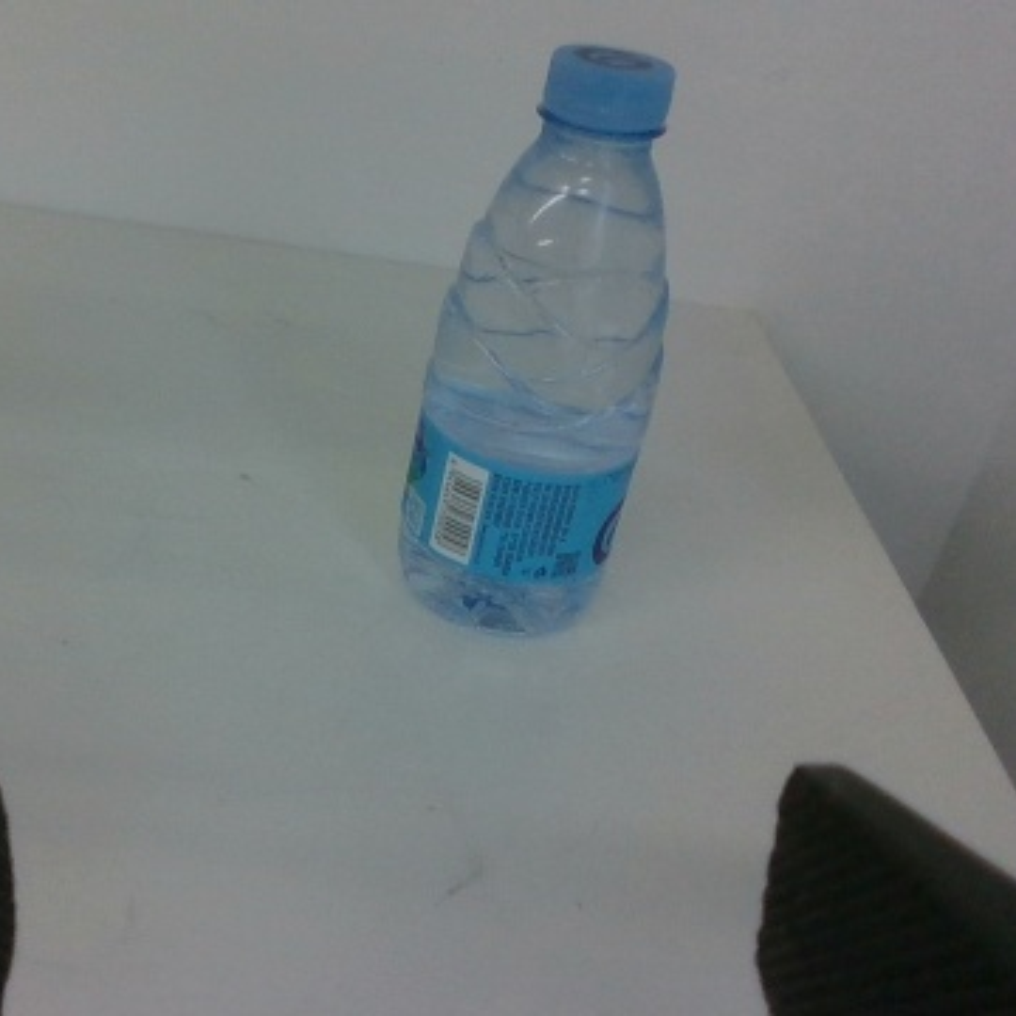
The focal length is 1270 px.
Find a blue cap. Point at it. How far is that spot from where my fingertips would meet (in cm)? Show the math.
Where the fingertips would meet: pixel (401, 845), depth ~ 11.9 cm
Blue cap: pixel (608, 86), depth ~ 30.6 cm
Ahead = object depth - fingertip depth = 30.6 - 11.9 = 18.7 cm
Right of the fingertips ~ 6.0 cm
Down from the fingertips ~ -13.2 cm
Distance = sqrt(ahead**2 + right**2 + down**2) = sqrt(18.7**2 + 6.0**2 + (-13.2)**2) = 23.7 cm
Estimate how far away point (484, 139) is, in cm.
60.8
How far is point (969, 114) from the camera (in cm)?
58.7
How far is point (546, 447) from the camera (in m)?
0.354
